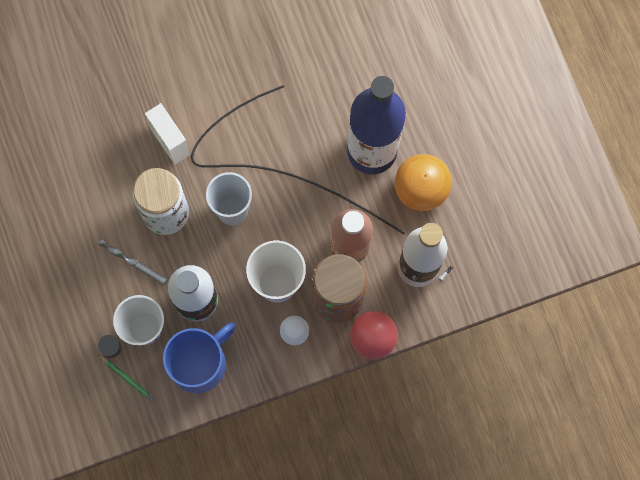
**Question:** Tell me if point [277, 272] is beyond 5 feet from the camera. (yes/no)
**Answer:** Yes.

**Question:** How far back from the lens is the box at [167, 133]? Roughly is fine. Tell me briefly.
**Answer:** 7 feet or so.

**Question:** How far apart, point to point, are the cup at [229, 197] and the bottle at [422, 255]? Roughly is fine. Tell me briefly.
**Answer:** Approximately 1 foot.

**Question:** Give me the depth of the bottle at [422, 255]. Roughly is fine. Tell me briefly.
**Answer:** 6 feet or so.

**Question:** depth of point [607, 267]
Roughly is fine. Tell me briefly.
**Answer:** Depth: 7 feet.

**Question:** Quick one: depth of the cup at [229, 197]? Roughly is fine. Tell me briefly.
**Answer:** Estimated at 7 feet.

**Question:** How far are point [607, 267] and point [442, 183] from each other? Roughly is fine. Answer in a sentence.
**Answer:** I'd say 1 foot.

